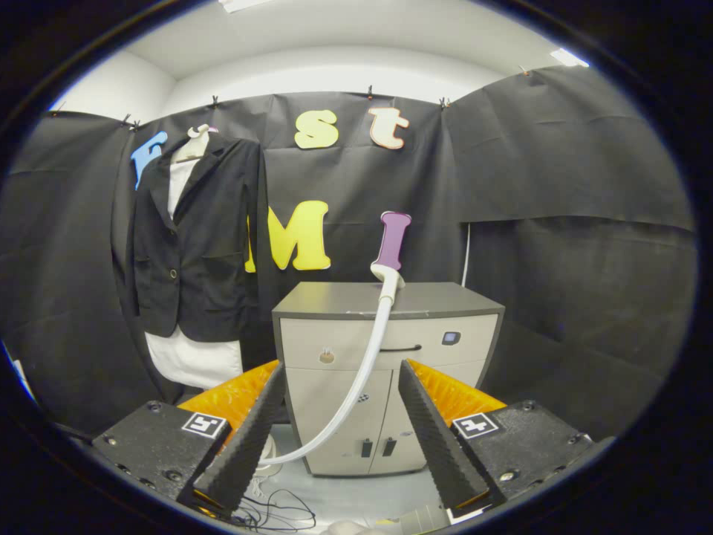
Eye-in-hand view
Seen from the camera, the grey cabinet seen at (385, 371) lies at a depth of 51.1 cm.
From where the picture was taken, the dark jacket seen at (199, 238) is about 50.1 cm away.
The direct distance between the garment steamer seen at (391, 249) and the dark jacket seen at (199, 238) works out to 75.9 cm.
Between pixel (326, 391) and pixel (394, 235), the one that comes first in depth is pixel (326, 391).
